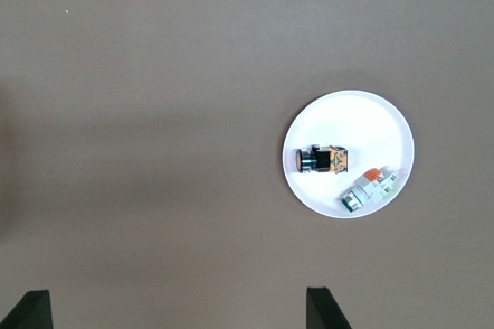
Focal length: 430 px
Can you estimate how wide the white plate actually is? Approximately 18 cm
